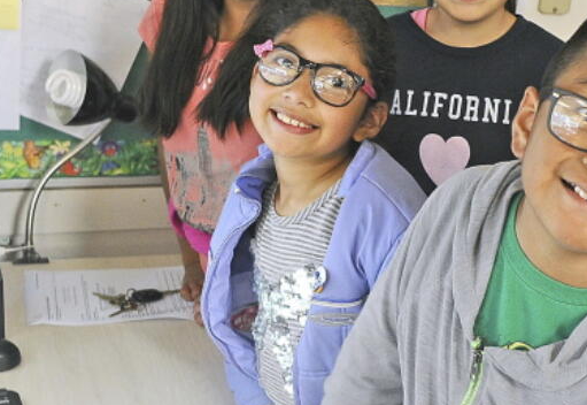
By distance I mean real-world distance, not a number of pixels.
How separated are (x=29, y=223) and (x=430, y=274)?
41.5 inches

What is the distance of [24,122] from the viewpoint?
1.93 meters

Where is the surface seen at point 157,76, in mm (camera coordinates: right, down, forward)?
(-229, -213, 1761)

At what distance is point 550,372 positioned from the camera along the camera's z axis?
0.96 m

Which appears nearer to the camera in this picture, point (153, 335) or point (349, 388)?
point (349, 388)

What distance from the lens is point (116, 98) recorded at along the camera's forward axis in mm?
1865

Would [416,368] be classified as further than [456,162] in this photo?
No

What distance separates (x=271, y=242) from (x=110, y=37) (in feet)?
2.32

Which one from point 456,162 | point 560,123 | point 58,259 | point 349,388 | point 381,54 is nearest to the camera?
point 560,123

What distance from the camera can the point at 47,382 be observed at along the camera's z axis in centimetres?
145

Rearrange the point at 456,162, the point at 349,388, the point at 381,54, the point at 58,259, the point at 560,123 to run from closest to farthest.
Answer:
the point at 560,123, the point at 349,388, the point at 381,54, the point at 456,162, the point at 58,259

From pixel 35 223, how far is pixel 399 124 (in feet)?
2.52

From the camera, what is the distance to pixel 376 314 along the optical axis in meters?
1.13

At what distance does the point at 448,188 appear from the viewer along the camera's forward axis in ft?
3.71

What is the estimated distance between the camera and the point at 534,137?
3.36 ft

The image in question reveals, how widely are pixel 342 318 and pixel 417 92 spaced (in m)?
0.49

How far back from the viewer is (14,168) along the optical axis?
6.40 feet

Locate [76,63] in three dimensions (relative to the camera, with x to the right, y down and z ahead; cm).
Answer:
(-38, -24, 181)

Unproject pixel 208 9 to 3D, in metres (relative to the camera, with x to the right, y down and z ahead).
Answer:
(-0.14, -0.32, 1.75)

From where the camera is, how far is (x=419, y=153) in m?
1.65

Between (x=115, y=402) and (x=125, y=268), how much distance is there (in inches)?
19.6

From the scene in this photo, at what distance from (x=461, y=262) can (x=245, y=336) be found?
1.66 ft

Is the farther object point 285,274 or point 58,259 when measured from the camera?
point 58,259
